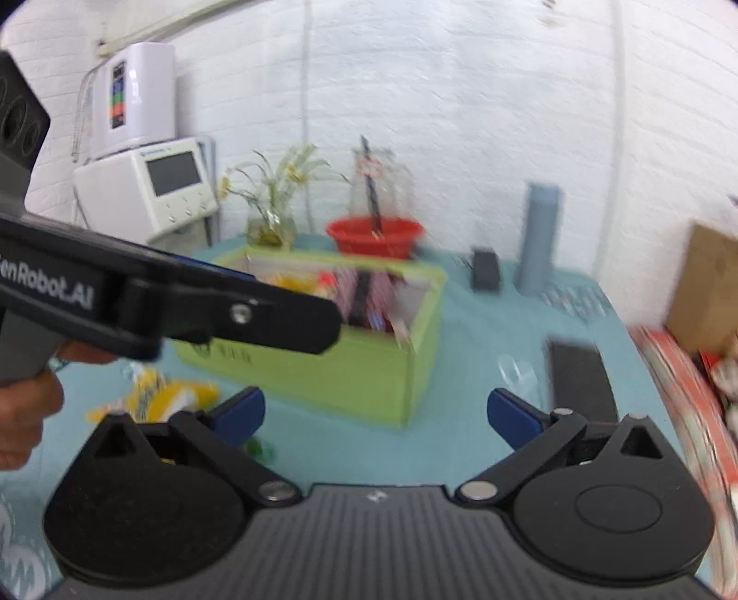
Q1. Roughly how far is the plant vase at <272, 226> from the spot at <607, 251> in the actual scene? Roughly is fine. Don't use digits.
A1. twenty-eight inches

Q2. How much distance lies between the spot at <226, 122> and the yellow snack pack at <162, 397>, point to point? Roughly is fine. Don't use digits.
A2. thirty inches

Q3. How far from the camera would you say the yellow snack pack at <162, 397> is? Roughly is fine. Don't use digits.
A3. ten inches

